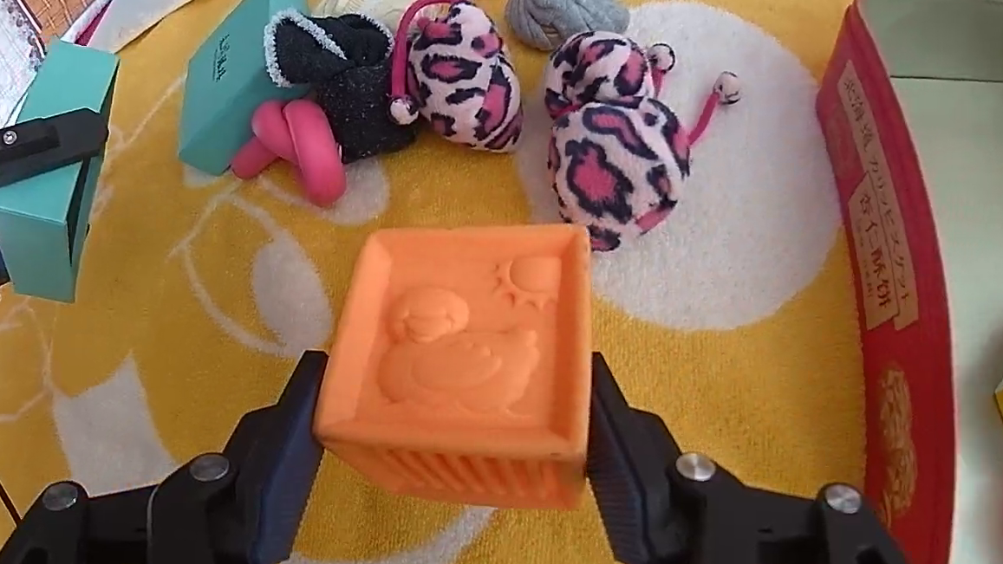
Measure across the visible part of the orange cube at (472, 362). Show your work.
True size: about 5.2 cm
Endpoints: (329, 356), (591, 368)
Size in pixels = sqrt((591 - 329)^2 + (368 - 356)^2) = 262 px
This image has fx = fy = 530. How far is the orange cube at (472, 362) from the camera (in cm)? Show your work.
Distance = focal length * true size / size in pixels = 530 * 5.2 / 262 = 10.5 cm
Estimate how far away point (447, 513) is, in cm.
16.7
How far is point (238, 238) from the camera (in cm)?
24.9
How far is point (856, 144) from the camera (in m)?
0.14
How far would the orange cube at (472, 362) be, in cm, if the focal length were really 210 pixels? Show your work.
Distance = focal length * true size / size in pixels = 210 * 5.2 / 262 = 4.2 cm
